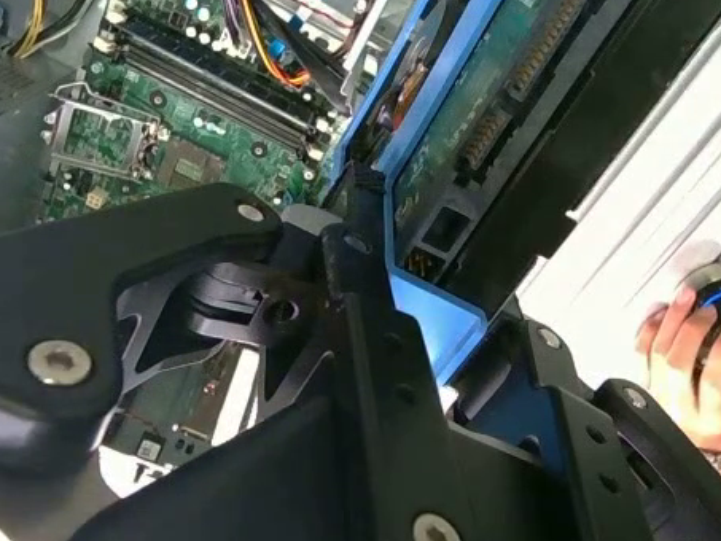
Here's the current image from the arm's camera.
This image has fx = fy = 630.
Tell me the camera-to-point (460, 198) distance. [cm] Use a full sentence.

Looking through the camera, point (460, 198) is about 13.1 centimeters away.

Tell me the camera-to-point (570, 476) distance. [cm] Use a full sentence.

Looking through the camera, point (570, 476) is about 8.6 centimeters away.

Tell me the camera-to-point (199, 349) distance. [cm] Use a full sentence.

Looking through the camera, point (199, 349) is about 11.4 centimeters away.

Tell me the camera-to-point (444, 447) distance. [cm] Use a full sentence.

Looking through the camera, point (444, 447) is about 7.9 centimeters away.

